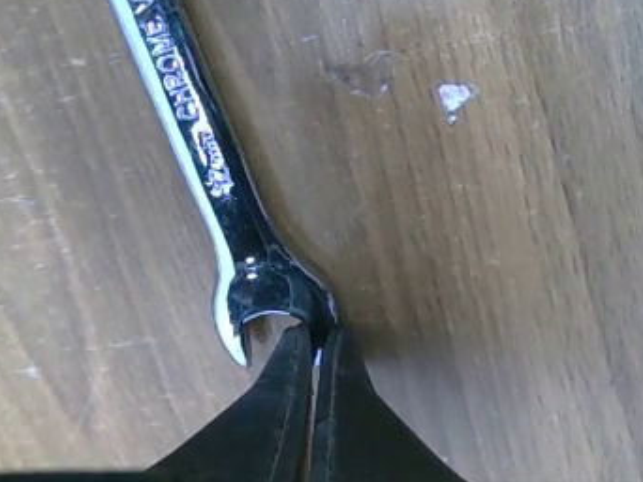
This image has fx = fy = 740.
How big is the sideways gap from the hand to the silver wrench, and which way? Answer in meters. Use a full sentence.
The arm's lateral step to align the jaws with the silver wrench is 0.011 m to the left.
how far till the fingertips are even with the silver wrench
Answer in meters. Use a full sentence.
Counting only the direction the gripper points, the silver wrench is ahead of the jaw tips by 0.008 m.
